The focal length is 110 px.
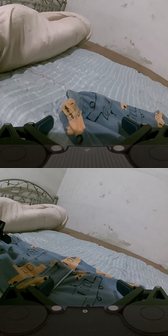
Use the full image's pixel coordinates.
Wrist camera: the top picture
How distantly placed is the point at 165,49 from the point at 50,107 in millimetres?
1524

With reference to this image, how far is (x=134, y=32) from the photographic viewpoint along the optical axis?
1.177 metres

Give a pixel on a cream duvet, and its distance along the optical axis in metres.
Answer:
(21, 40), 0.223 metres

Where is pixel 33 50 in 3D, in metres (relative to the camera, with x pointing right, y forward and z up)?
(-0.142, 0.267, 0.095)

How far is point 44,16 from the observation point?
0.723 meters

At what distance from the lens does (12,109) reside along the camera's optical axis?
13.3cm

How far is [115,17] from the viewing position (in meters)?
1.201

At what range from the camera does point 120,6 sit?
1.102 meters

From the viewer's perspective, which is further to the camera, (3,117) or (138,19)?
(138,19)

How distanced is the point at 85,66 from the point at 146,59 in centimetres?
118.4

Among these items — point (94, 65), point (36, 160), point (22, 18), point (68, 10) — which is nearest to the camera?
point (36, 160)

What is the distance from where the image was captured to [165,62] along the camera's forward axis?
1116 mm

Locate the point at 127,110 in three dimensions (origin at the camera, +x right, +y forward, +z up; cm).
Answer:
(9.8, 21.9, -5.8)

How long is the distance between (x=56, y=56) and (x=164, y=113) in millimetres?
473

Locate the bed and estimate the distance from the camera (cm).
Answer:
[86,72], 38.1 cm

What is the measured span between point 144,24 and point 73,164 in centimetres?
153.9

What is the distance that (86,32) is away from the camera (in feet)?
2.435

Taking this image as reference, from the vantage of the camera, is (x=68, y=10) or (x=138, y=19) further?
(x=68, y=10)

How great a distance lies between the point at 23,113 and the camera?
0.444 ft
